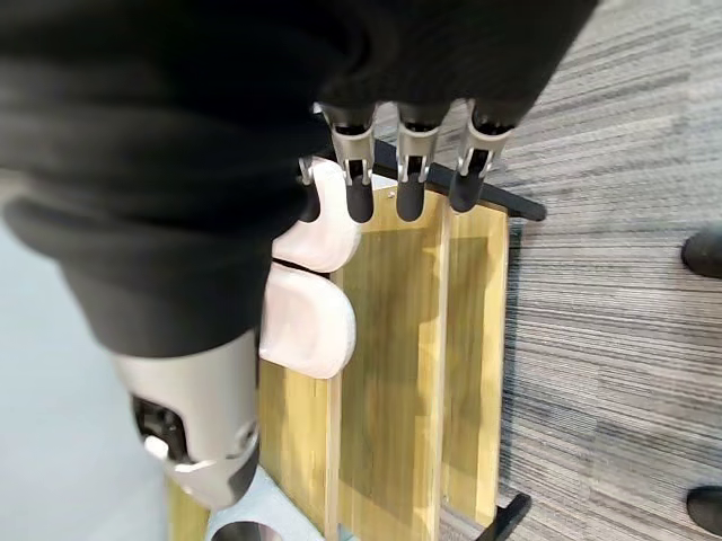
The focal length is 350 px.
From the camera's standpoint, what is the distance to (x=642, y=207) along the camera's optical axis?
505 mm

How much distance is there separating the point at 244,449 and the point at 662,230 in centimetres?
62.9

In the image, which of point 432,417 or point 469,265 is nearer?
point 432,417

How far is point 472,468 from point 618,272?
0.383m

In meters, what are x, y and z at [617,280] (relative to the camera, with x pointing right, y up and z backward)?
(0.402, 0.009, -0.528)

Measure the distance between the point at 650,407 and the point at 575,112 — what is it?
0.456m

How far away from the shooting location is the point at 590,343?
1.813 feet

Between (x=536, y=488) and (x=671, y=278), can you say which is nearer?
(x=671, y=278)

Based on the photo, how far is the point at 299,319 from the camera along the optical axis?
30.8 cm

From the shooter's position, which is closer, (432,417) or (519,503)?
(432,417)

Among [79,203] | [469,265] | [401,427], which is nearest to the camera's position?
[79,203]

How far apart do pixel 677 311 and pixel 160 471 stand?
0.708 metres

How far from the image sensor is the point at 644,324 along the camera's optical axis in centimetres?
50.6

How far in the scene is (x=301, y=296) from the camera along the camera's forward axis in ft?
1.011

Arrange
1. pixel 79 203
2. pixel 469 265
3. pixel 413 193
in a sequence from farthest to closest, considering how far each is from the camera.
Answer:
pixel 469 265 > pixel 413 193 > pixel 79 203

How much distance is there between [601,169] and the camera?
0.537 metres

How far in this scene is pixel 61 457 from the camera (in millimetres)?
360

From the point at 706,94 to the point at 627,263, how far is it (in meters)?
0.235

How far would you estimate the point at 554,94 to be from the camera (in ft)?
1.897

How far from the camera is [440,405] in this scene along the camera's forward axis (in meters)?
0.449

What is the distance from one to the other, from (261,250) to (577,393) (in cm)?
66.0

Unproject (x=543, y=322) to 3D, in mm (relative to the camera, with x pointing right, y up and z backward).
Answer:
(332, -62, -601)

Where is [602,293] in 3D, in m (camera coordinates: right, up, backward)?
(0.389, -0.011, -0.540)
